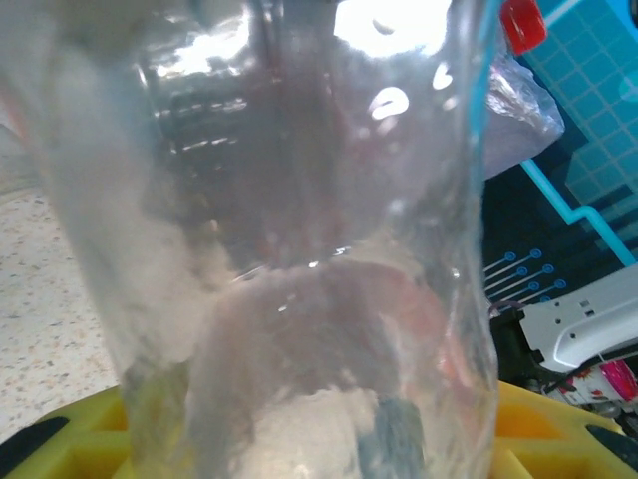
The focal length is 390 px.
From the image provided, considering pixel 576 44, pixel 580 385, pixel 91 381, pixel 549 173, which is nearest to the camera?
pixel 91 381

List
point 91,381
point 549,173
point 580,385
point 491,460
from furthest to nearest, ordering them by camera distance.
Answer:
point 580,385 > point 549,173 > point 91,381 > point 491,460

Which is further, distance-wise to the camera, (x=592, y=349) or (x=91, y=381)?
(x=592, y=349)

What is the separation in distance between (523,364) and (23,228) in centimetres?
46.5

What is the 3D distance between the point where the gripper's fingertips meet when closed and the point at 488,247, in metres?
0.709

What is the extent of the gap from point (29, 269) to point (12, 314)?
34mm

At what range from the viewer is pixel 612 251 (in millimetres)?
644

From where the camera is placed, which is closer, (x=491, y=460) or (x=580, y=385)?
(x=491, y=460)

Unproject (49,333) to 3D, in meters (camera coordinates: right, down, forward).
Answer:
(-0.178, 0.062, 0.253)

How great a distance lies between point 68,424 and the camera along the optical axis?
0.202 feet

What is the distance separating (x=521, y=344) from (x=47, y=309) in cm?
43.1

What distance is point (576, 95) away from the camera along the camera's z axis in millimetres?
583

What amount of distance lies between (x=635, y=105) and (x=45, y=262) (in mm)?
747

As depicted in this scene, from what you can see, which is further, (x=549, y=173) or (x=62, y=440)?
(x=549, y=173)

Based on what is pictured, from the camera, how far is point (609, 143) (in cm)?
59.0

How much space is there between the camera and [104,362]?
0.265m

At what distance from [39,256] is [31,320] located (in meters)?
0.048

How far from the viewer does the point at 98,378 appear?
258 mm

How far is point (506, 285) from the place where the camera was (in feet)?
2.431

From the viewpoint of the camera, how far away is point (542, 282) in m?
0.711

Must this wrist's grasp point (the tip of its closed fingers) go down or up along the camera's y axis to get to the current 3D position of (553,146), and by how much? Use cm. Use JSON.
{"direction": "up", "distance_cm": 18.4}

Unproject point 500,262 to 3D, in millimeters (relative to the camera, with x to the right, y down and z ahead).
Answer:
(343, 45, 729)

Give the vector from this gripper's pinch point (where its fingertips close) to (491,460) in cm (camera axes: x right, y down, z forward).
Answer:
(2.3, -0.3, -3.8)

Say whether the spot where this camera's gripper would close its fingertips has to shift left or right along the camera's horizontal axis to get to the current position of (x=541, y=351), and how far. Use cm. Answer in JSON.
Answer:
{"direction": "right", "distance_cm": 22.5}

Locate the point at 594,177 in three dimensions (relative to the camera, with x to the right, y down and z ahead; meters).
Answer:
(0.442, -0.099, 0.615)

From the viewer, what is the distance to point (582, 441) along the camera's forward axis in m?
0.058

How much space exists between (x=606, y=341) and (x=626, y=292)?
50 millimetres
